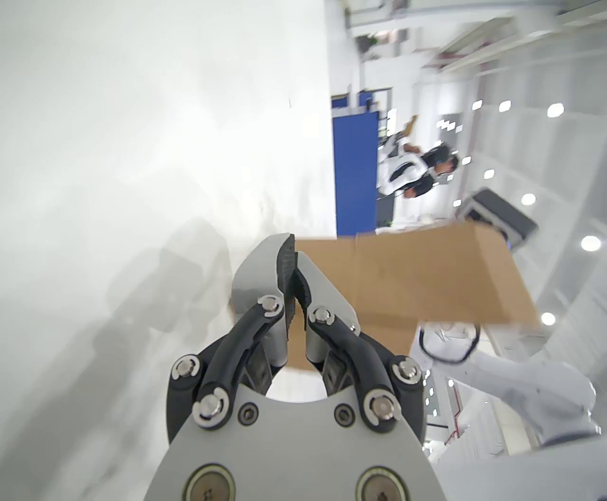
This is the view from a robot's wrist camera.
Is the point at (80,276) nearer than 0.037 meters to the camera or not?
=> No.
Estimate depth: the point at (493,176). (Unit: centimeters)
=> 528.2 centimeters.
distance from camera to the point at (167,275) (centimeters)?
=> 10.3 centimeters.
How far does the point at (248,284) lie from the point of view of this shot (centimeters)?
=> 11.2 centimeters.
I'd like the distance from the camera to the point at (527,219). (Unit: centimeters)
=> 20.1 centimeters.
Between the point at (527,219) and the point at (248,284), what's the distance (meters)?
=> 0.263 meters.
